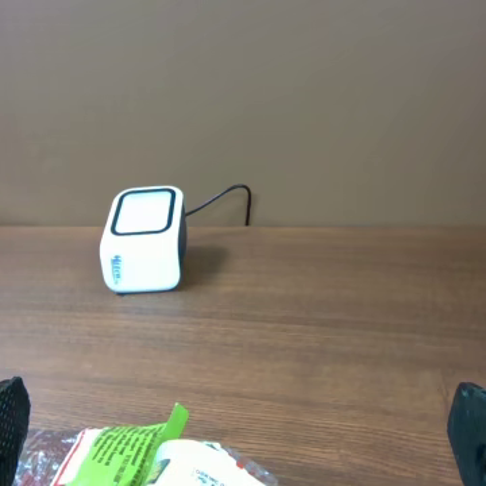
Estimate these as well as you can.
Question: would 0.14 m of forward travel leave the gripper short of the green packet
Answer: No

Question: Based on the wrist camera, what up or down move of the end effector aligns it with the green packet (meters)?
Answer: That's 0.155 m down, gripper frame.

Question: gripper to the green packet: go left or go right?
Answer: I'd say left.

